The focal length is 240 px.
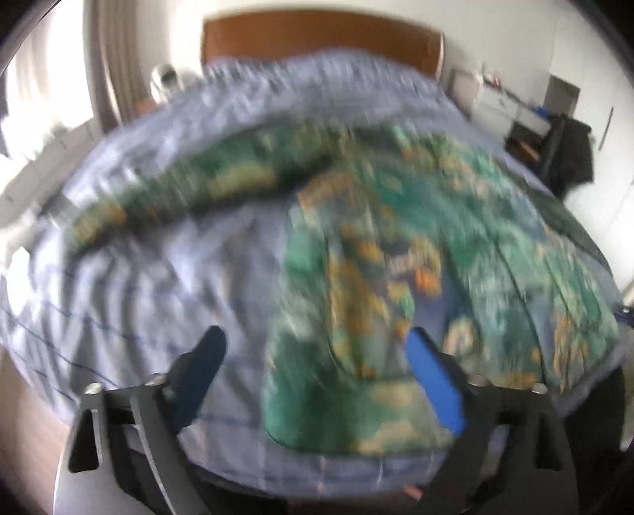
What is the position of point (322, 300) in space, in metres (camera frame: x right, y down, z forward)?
(0.006, 0.032, 0.205)

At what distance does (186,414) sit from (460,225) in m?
0.350

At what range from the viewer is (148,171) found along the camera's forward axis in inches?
14.84

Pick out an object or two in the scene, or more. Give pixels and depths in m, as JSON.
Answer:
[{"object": "bed", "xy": [138, 277], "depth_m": 0.236}]

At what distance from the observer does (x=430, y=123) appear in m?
0.721

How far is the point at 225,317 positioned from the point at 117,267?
174 mm

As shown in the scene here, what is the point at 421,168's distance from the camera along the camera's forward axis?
0.414m

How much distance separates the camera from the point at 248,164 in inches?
13.13

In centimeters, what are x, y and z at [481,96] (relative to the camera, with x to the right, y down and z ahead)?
(117.3, -117.4, 114.2)

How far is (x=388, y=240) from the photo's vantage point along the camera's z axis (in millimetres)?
266

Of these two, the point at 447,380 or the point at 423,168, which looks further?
the point at 423,168

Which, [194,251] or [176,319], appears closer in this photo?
[176,319]

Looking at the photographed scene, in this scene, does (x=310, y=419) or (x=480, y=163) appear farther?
(x=480, y=163)

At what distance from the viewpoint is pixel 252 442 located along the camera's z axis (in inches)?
6.17

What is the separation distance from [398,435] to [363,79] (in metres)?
1.522

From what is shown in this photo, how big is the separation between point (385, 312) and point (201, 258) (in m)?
0.197

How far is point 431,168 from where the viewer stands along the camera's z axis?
42.3 cm

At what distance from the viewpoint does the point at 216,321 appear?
21.0 centimetres
